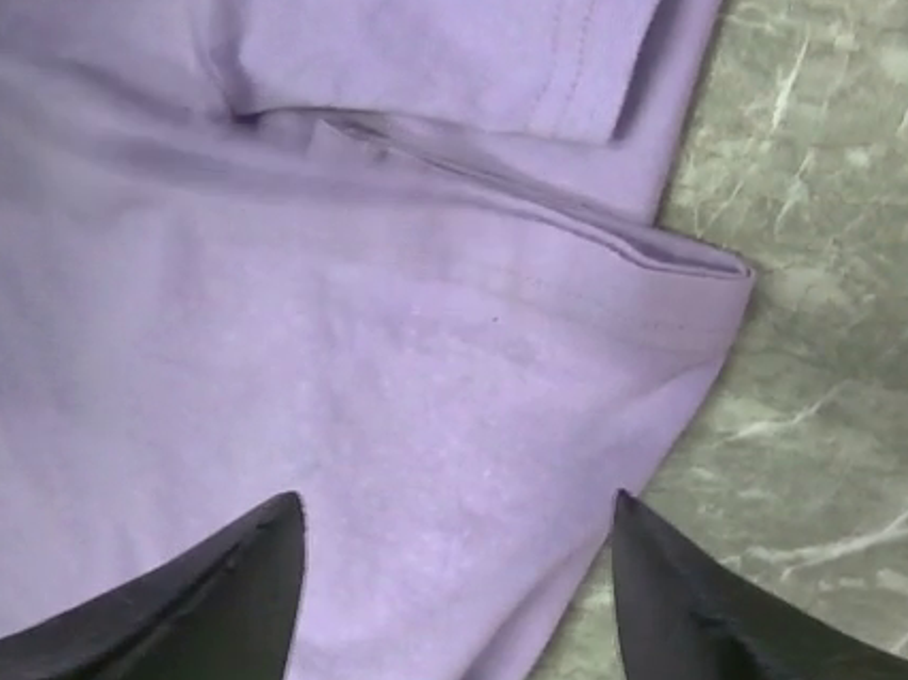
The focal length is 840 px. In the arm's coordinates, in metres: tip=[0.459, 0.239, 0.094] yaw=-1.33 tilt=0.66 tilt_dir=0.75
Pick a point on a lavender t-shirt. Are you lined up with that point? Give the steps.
Lavender t-shirt: pixel (276, 190)
Spot straight below the gripper: (561, 405)
Offset right in the picture: about -0.077 m
Offset up in the picture: about 0.051 m
Picture right, in the arm's axes = (cos(yaw), sin(yaw)) = (cos(-1.33), sin(-1.33)) = (0.238, -0.971)
Picture up, in the arm's axes = (-sin(yaw), cos(yaw)) = (0.971, 0.238)
Move = offset right * picture right + offset up * picture up = -0.077 * (0.238, -0.971) + 0.051 * (0.971, 0.238) = (0.031, 0.087) m
Target = tip + move = (0.459, 0.239) + (0.031, 0.087) = (0.490, 0.326) m
Distance to move = sqrt(0.031^2 + 0.087^2) = 0.092 m
Lined up (within 0.02 m)? 0.092 >= 0.02, so no
